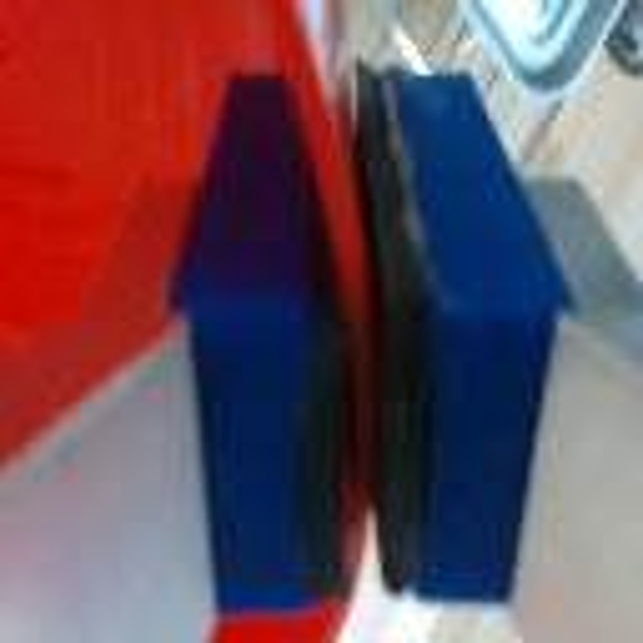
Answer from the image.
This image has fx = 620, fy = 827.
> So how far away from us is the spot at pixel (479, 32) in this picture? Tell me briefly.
I'd estimate 39.1 cm.
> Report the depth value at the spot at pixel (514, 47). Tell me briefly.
Maybe 39.9 cm.
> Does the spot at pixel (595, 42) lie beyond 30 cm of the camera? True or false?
true
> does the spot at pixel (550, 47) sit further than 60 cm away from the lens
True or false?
false
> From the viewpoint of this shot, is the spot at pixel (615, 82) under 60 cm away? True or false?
true
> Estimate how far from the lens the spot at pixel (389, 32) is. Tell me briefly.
Roughly 38.1 cm.
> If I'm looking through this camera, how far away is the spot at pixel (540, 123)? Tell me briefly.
Roughly 41.5 cm from the viewpoint.
